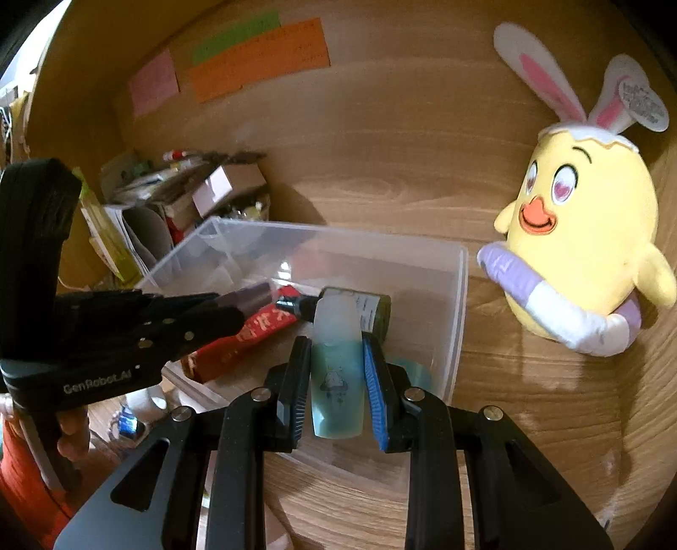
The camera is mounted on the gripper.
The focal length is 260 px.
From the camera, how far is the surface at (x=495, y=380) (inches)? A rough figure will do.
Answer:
6 inches.
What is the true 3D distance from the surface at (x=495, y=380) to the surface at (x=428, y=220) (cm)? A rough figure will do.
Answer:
20 centimetres.
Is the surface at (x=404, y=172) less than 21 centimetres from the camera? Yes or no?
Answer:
No.
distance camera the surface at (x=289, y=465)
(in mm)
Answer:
145 millimetres.
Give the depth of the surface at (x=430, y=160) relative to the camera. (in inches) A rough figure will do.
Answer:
10 inches.
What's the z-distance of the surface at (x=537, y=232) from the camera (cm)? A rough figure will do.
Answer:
14 centimetres.
